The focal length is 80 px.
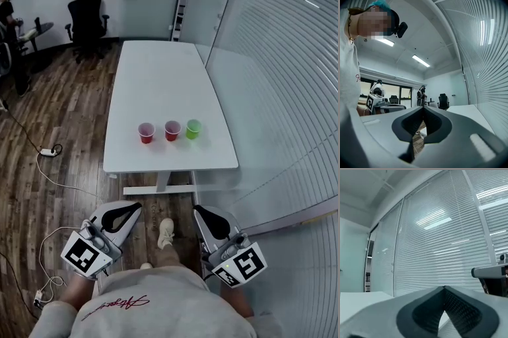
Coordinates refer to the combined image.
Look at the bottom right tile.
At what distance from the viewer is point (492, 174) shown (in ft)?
1.41

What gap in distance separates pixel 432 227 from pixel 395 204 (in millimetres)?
1326

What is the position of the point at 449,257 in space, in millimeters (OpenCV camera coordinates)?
(197, 29, 646)

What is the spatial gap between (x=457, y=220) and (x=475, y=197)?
266mm

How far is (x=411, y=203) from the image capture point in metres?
1.24

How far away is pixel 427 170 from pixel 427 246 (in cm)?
152.0

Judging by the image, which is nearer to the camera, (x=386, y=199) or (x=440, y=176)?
(x=440, y=176)

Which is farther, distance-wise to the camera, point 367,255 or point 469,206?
point 367,255

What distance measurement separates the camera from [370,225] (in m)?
2.84

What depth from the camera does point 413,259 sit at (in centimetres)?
93.0

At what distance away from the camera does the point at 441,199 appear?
81.5 centimetres

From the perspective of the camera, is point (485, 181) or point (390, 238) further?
point (390, 238)

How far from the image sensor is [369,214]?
284.0 centimetres

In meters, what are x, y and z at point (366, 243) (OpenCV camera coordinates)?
(-1.961, -0.302, 2.687)

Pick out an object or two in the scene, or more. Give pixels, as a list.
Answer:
- slatted glass wall [445,234]

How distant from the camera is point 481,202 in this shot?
19.82 inches

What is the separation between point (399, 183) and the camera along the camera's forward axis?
2.03 metres

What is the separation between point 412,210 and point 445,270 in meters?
0.98
